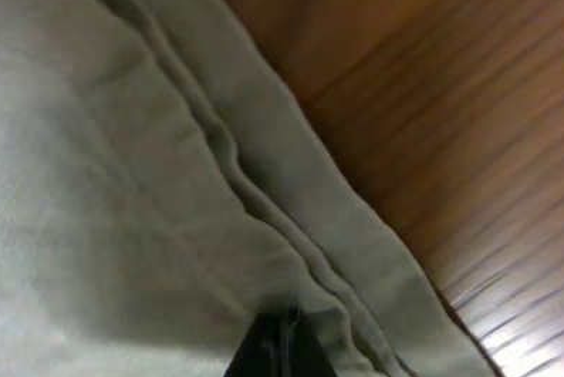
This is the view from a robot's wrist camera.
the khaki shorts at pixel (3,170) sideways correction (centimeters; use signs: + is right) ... -6
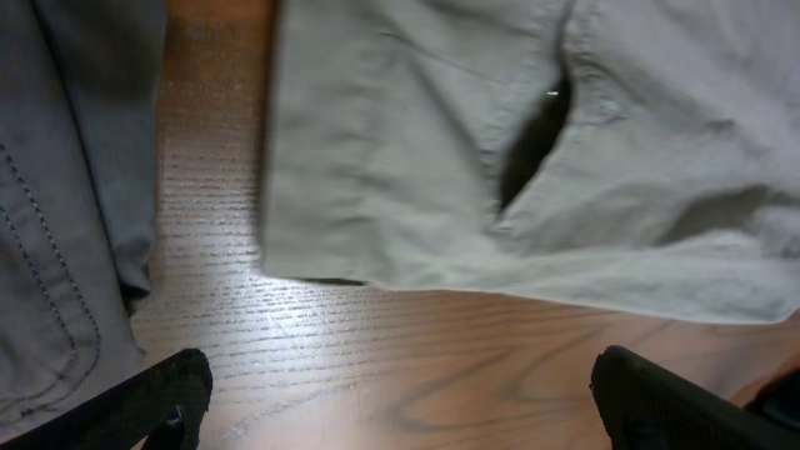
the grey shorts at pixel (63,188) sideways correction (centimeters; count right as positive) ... -10
